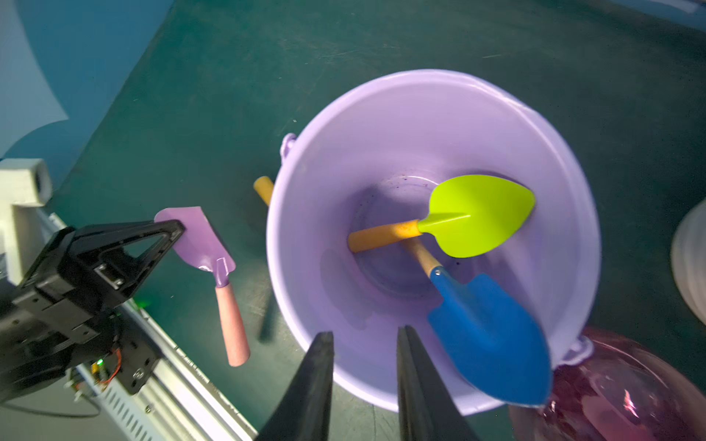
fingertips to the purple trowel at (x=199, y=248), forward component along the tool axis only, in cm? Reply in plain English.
The gripper's remaining advance to be level with the purple trowel at (x=199, y=248) is 16.0cm.

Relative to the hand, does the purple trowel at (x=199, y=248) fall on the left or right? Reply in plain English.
Relative to the gripper, the purple trowel at (x=199, y=248) is on the left.

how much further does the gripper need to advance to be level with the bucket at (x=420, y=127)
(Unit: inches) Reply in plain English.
The approach depth from the fingertips to the bucket at (x=420, y=127) is about 6.8in.

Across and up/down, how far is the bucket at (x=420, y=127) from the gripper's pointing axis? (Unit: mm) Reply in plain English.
The in-plane displacement from the gripper axis to the bucket at (x=420, y=127) amounts to 59mm right and 47mm up.

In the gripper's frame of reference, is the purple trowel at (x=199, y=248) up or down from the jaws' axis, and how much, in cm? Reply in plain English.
The up/down offset of the purple trowel at (x=199, y=248) from the tool axis, in the gripper's own frame, is 7.2cm down.

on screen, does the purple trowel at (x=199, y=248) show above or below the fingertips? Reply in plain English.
In the photo, the purple trowel at (x=199, y=248) is above the fingertips.

